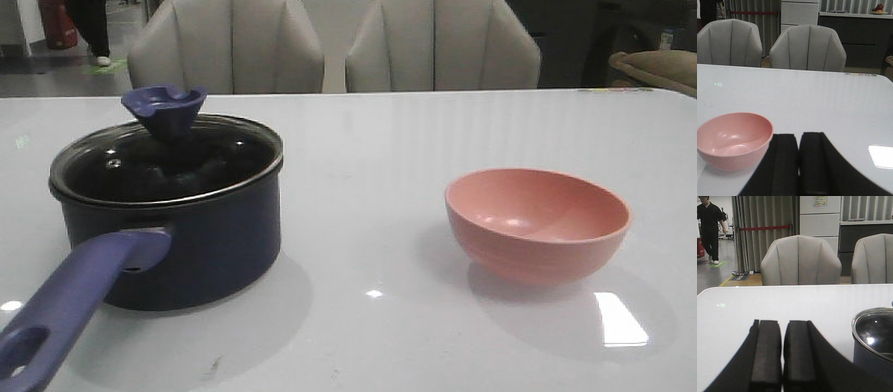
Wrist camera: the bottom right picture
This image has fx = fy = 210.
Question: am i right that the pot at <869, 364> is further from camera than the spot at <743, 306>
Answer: no

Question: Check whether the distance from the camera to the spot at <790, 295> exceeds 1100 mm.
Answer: no

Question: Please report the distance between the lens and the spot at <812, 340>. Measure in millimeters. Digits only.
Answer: 92

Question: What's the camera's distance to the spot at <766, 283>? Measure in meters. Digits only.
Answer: 1.258

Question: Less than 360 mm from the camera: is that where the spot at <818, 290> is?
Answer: no

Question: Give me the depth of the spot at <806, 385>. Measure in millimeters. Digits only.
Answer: 76

